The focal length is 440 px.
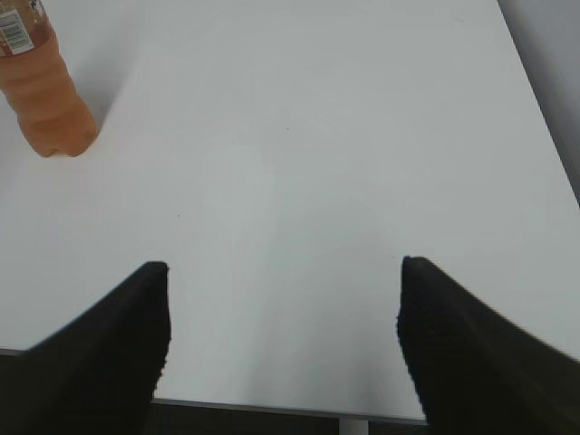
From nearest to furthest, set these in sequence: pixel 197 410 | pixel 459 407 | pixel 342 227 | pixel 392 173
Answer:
pixel 459 407 < pixel 197 410 < pixel 342 227 < pixel 392 173

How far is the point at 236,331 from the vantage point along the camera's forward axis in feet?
1.095

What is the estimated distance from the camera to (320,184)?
1.387 ft

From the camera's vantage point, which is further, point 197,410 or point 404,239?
point 404,239

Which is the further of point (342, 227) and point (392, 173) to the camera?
point (392, 173)

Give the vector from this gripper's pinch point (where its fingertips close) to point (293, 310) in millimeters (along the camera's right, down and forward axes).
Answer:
(2, 60, 225)

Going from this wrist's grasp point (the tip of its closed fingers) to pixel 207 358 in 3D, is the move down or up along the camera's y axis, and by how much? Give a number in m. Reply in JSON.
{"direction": "down", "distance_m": 0.088}

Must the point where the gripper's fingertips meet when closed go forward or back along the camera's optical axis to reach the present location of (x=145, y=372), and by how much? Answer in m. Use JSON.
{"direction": "back", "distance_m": 0.020}

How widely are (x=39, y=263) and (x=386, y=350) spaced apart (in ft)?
0.922

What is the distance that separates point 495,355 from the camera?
0.075m

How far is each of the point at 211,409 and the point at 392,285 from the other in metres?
0.165

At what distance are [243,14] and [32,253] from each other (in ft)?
1.298

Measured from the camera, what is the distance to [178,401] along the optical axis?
1.002ft

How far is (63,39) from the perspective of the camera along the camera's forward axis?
1.768 ft

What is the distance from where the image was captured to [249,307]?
0.345m

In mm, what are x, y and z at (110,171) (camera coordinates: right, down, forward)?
(-171, -28, 420)

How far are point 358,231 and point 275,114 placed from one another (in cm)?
16.6

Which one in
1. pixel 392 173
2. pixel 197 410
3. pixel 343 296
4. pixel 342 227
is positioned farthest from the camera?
pixel 392 173

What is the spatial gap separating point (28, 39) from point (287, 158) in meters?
0.234

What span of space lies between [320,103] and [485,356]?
437 millimetres

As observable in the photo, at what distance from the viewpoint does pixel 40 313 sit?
1.099 feet

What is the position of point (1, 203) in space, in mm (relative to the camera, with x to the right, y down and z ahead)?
(-255, 2, 393)

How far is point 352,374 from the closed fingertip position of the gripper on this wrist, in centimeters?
22.5

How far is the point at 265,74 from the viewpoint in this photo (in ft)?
1.698

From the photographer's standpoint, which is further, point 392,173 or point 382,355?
point 392,173

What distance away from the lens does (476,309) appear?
91 mm

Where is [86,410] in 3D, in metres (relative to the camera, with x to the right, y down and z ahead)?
(-0.033, 0.034, 0.073)
